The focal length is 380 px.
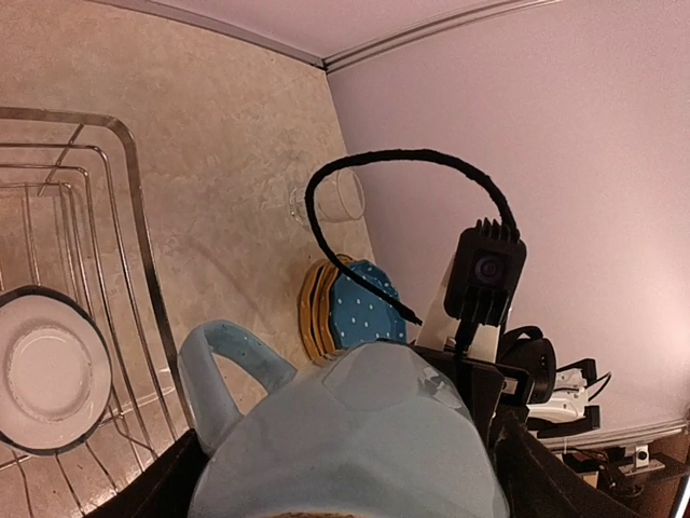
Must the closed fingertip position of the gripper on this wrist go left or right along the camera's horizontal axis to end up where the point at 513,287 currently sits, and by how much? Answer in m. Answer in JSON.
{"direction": "right", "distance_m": 0.086}

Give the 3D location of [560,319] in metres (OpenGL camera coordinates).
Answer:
(0.467, -0.131, -0.736)

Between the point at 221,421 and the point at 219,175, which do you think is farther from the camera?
the point at 219,175

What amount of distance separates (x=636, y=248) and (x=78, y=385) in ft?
2.910

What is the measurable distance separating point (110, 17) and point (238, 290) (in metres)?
0.359

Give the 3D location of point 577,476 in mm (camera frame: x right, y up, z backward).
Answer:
(49, -46, -61)

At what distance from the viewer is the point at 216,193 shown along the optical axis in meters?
0.432

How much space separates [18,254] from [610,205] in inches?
35.38

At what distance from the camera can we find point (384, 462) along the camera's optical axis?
0.070 m

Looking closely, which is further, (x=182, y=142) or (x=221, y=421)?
(x=182, y=142)

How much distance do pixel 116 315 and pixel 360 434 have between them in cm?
30.3

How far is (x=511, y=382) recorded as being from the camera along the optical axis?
0.199 m

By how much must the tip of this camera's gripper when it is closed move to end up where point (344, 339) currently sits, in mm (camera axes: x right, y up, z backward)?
(-4, -61, -436)

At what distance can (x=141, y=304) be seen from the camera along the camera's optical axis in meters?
0.321

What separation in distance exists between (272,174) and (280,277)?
15.2cm

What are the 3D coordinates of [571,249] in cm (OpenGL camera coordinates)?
(46.7, 2.1, -69.5)

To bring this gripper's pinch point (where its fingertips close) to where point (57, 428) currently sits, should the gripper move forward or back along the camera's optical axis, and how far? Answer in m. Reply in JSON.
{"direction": "forward", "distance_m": 0.067}

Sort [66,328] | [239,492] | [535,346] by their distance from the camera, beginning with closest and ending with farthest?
[239,492], [66,328], [535,346]

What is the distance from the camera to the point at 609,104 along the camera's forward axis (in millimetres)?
588

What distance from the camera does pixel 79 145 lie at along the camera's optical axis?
0.897 ft

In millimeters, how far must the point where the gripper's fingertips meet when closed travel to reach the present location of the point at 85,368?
182

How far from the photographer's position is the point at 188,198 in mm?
393

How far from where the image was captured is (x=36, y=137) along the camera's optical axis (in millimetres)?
239

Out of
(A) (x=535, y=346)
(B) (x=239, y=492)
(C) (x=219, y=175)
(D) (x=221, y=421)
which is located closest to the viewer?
(B) (x=239, y=492)

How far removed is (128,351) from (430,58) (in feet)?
2.513

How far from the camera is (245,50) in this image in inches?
20.27
